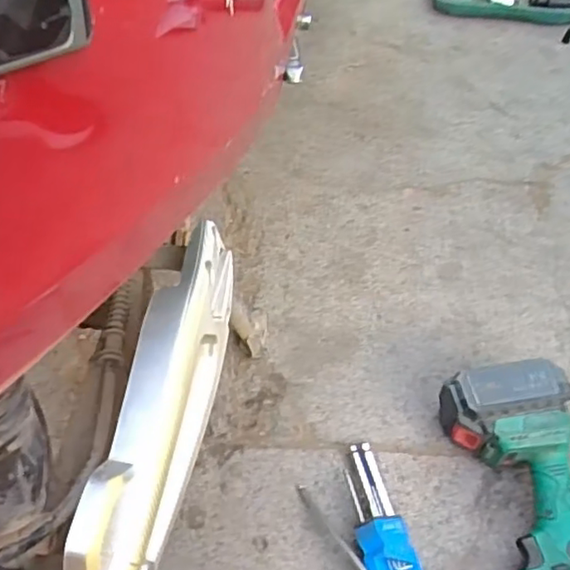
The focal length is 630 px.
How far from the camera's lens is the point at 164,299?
0.387 meters

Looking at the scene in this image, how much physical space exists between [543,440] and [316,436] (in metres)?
0.219

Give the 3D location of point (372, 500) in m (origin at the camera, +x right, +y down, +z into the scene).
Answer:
(0.083, 0.204, 0.608)

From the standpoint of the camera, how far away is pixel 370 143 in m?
0.928

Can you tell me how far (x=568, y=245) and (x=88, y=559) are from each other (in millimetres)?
699

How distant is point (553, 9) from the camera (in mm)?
1060

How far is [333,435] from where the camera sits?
0.668 meters

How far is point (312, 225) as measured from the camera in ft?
2.759

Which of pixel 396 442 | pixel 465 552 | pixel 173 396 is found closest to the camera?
pixel 173 396

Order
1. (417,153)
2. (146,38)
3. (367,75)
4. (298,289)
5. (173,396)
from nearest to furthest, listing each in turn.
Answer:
(173,396) < (146,38) < (298,289) < (417,153) < (367,75)

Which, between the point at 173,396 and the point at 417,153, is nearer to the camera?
the point at 173,396

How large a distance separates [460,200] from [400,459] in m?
0.377

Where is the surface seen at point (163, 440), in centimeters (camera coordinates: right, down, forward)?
(-6.8, 8.7, 35.4)

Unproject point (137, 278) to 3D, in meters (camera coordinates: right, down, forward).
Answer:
(-0.107, -0.005, 0.454)

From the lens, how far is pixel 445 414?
25.85 inches

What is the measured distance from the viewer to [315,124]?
0.957 meters

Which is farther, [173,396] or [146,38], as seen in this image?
[146,38]

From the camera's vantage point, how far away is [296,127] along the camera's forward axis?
0.956m

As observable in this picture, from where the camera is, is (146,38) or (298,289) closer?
(146,38)

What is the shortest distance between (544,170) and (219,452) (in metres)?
0.584

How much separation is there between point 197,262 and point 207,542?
1.046 ft

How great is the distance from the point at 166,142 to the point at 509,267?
50.8 centimetres

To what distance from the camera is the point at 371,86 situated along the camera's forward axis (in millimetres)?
1000
